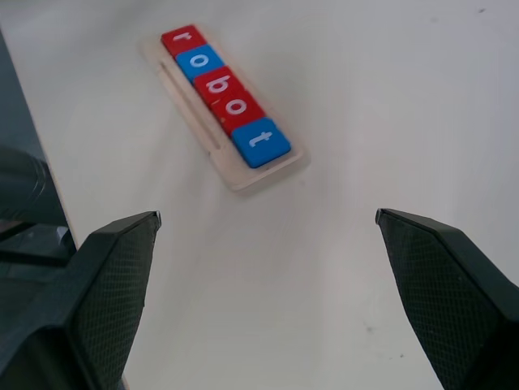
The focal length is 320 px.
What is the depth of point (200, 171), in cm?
22.8
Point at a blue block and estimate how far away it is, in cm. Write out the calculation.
Position in the image: (258, 140)
Endpoints: (240, 151), (280, 131)
Apparent size = √((280 - 240)² + (151 - 131)²) = 45 px
Real size ≈ 3.4 cm
Depth = focal length · real size / apparent size = 320 · 3.4 / 45 = 24.2 cm
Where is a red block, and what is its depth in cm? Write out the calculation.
Position in the image: (186, 38)
Endpoints: (166, 46), (199, 32)
Apparent size = √((199 - 166)² + (46 - 32)²) = 36 px
Real size ≈ 3.4 cm
Depth = focal length · real size / apparent size = 320 · 3.4 / 36 = 30.2 cm
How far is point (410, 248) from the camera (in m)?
0.084
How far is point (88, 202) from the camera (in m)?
0.222
